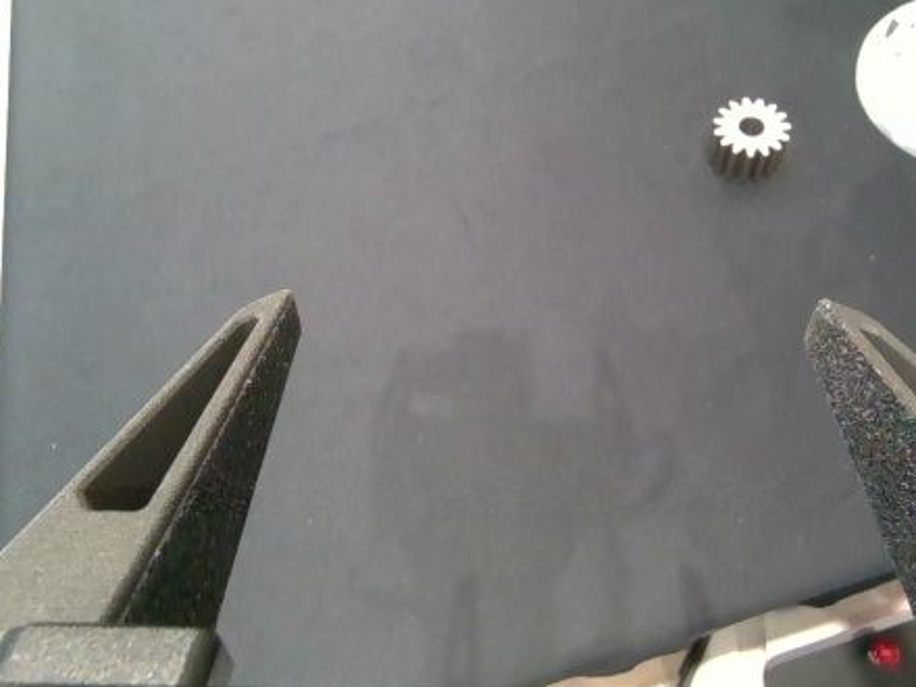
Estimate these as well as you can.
true width of the gear seen at (750, 140) - 4.0 centimetres.
the gear seen at (750, 140) camera distance - 37.9 centimetres.
